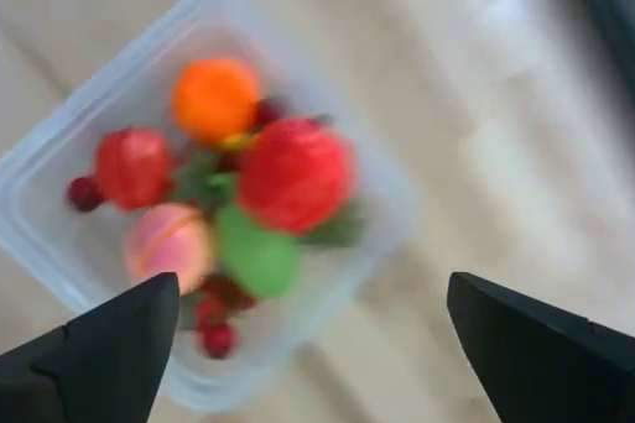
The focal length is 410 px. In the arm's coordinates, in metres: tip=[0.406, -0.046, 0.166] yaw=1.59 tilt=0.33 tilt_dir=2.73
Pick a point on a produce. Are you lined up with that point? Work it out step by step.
Produce: at (170, 240)
Spot straight below the gripper: (277, 241)
Gap right in the picture ≈ -0.060 m
Gap up in the picture ≈ 0.000 m
Picture right, in the arm's axes = (cos(yaw), sin(yaw)) = (cos(1.59), sin(1.59)) = (-0.019, 1.000)
Picture up, in the arm's axes = (-sin(yaw), cos(yaw)) = (-1.000, -0.019)
Move = gap right · picture right + gap up · picture up = -0.060 · (-0.019, 1.000) + 0.000 · (-1.000, -0.019) = (0.001, -0.060) m
New position = tip + move = (0.406, -0.046) + (0.001, -0.060) = (0.407, -0.106) m
Length of the move = √(0.001² + (-0.060)²) = 0.060 m
Lined up (within 0.02 m)? 0.060 ≥ 0.02, so no
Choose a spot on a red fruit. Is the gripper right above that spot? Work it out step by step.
Red fruit: at (296, 181)
Spot straight below the gripper: (277, 241)
Gap right in the picture ≈ 0.005 m
Gap up in the picture ≈ 0.032 m
Picture right, in the arm's axes = (cos(yaw), sin(yaw)) = (cos(1.59), sin(1.59)) = (-0.019, 1.000)
Picture up, in the arm's axes = (-sin(yaw), cos(yaw)) = (-1.000, -0.019)
Move = gap right · picture right + gap up · picture up = 0.005 · (-0.019, 1.000) + 0.032 · (-1.000, -0.019) = (-0.032, 0.004) m
New position = tip + move = (0.406, -0.046) + (-0.032, 0.004) = (0.374, -0.042) m
Length of the move = √((-0.032)² + 0.004²) = 0.032 m
Lined up (within 0.02 m)? 0.032 ≥ 0.02, so no
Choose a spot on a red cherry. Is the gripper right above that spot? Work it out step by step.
Red cherry: at (84, 197)
Spot straight below the gripper: (277, 241)
Gap right in the picture ≈ -0.113 m
Gap up in the picture ≈ 0.024 m
Picture right, in the arm's axes = (cos(yaw), sin(yaw)) = (cos(1.59), sin(1.59)) = (-0.019, 1.000)
Picture up, in the arm's axes = (-sin(yaw), cos(yaw)) = (-1.000, -0.019)
Move = gap right · picture right + gap up · picture up = -0.113 · (-0.019, 1.000) + 0.024 · (-1.000, -0.019) = (-0.022, -0.113) m
New position = tip + move = (0.406, -0.046) + (-0.022, -0.113) = (0.384, -0.159) m
Length of the move = √((-0.022)² + (-0.113)²) = 0.115 m
Lined up (within 0.02 m)? 0.115 ≥ 0.02, so no
